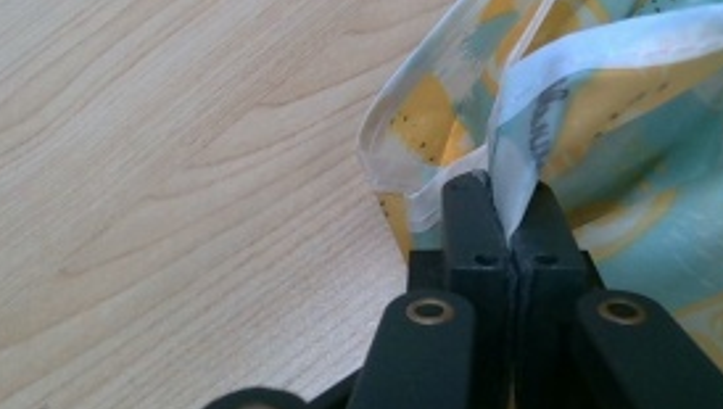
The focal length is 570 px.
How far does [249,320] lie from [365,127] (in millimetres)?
52

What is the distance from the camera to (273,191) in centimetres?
14.3

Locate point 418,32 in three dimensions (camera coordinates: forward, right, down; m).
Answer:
(0.146, 0.015, -0.044)

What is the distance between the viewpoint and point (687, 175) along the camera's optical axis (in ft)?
0.328

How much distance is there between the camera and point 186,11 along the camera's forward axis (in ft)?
0.557

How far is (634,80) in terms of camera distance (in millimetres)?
86

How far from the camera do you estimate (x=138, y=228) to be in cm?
15.0

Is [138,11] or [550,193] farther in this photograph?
[138,11]

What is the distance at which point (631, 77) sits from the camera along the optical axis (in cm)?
8.6

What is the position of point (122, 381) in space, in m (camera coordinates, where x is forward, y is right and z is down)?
(0.138, -0.053, 0.040)

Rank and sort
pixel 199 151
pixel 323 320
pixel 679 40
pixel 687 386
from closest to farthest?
pixel 687 386, pixel 679 40, pixel 323 320, pixel 199 151

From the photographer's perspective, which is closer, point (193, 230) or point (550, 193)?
point (550, 193)

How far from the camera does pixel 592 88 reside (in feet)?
0.286

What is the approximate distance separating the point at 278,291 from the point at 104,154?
0.065 metres

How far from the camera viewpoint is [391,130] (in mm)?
133

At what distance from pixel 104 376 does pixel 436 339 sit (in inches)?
4.03

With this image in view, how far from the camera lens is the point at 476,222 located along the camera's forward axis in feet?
0.288

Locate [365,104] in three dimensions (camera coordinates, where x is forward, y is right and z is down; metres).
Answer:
(0.144, 0.001, -0.025)

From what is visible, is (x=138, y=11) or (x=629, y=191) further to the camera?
(x=138, y=11)

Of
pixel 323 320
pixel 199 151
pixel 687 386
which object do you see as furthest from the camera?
pixel 199 151

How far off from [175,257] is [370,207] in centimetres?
4.9

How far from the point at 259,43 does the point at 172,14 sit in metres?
0.031

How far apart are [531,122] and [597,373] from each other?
0.139 ft
